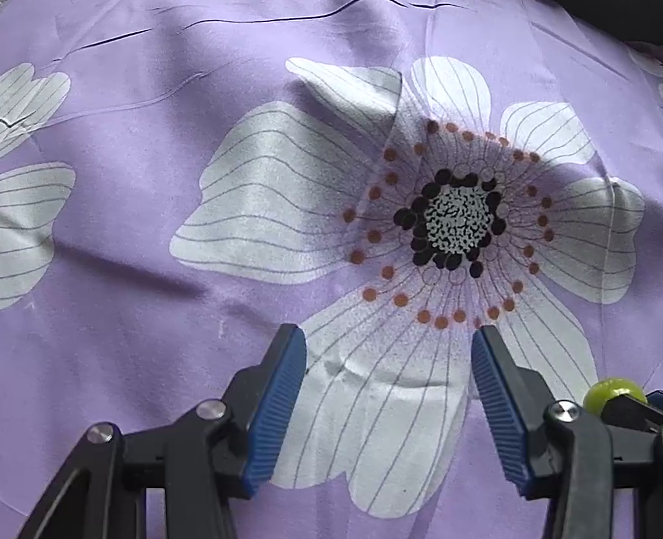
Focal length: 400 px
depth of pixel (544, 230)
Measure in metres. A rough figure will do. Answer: roughly 0.18 meters
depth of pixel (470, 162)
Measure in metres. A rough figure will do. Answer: roughly 0.17 meters
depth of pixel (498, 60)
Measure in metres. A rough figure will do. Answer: roughly 0.23 meters
